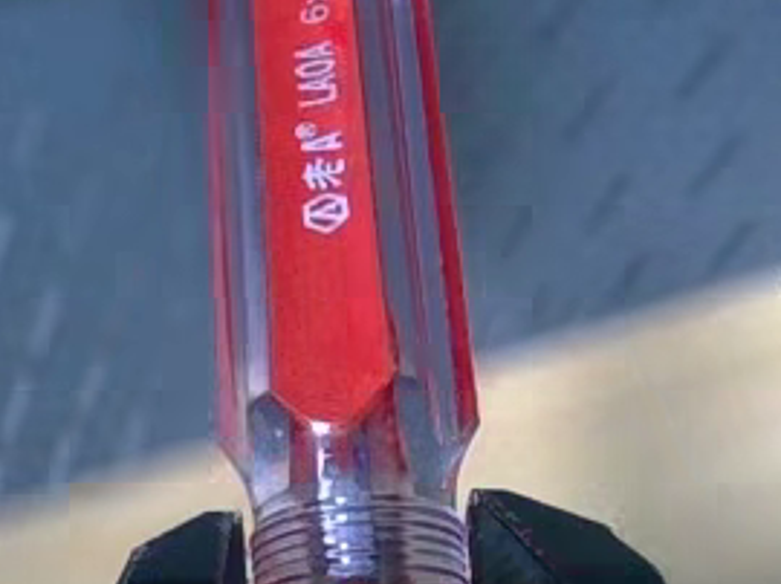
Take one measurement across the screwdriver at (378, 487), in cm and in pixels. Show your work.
Physical span ≈ 1.8 cm
Endpoints: (249, 497), (454, 482)
Span in the image = sqrt((454 - 249)^2 + (497 - 482)^2) = 206 px
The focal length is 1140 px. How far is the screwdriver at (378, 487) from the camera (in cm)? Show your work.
Distance from the camera = focal length * physical span / span in the image = 1140 * 1.8 / 206 = 10.0 cm
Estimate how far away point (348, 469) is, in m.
0.094
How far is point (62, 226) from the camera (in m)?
0.293
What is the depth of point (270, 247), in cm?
10.4
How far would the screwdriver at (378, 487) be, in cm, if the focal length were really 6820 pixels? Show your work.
Distance from the camera = focal length * physical span / span in the image = 6820 * 1.8 / 206 = 59.6 cm
